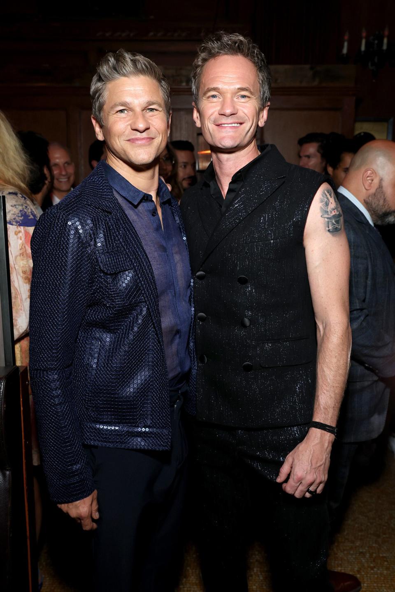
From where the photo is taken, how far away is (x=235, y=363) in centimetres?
159

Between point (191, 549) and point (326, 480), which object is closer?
point (326, 480)

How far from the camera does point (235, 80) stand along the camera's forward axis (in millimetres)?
1586

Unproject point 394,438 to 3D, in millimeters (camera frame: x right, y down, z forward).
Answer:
(1305, 948, 3443)

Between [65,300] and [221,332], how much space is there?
0.49 metres

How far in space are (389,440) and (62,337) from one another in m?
2.84

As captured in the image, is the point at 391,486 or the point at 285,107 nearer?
the point at 391,486

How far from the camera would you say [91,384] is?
4.67ft

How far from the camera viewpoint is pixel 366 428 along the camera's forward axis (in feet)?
7.30

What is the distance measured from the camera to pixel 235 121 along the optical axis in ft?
5.16

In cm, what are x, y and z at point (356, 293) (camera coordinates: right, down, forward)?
(65, -1, 212)

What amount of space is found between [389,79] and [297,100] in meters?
2.24

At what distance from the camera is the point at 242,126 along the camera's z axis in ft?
5.19

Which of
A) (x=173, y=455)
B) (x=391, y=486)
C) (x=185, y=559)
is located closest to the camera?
(x=173, y=455)

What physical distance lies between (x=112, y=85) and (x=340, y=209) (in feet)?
2.46

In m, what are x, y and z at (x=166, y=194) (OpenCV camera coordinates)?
(-0.10, -0.33, 1.68)

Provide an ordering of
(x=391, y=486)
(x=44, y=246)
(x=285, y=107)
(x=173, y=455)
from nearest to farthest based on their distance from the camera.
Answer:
1. (x=44, y=246)
2. (x=173, y=455)
3. (x=391, y=486)
4. (x=285, y=107)

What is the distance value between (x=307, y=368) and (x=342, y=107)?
522cm

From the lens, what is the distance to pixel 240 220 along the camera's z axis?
1.55 meters

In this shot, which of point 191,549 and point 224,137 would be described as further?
point 191,549

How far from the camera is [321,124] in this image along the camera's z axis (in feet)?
19.9

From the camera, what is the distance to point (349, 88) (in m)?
5.96

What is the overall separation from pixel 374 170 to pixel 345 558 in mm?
1794
